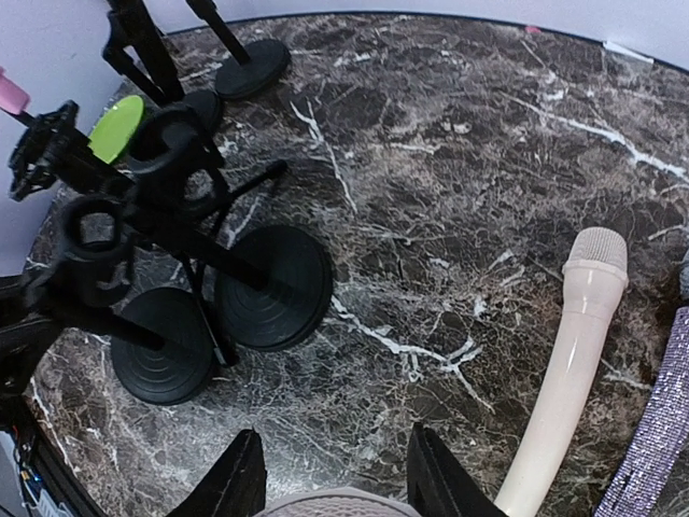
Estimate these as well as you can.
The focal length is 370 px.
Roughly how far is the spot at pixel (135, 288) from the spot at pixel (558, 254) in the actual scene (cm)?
Somewhere around 42.7 centimeters.
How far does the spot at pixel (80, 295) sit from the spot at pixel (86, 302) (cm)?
Roughly 0.7 centimeters in a straight line.
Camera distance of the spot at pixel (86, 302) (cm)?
Its depth is about 16.5 centimeters.
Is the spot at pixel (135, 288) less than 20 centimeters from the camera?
No.
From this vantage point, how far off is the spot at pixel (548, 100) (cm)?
Estimated at 29.0 centimeters.
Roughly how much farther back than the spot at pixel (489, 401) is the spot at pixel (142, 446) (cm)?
8.1 centimeters behind.
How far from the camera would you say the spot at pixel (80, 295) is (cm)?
15.9 centimeters, roughly.
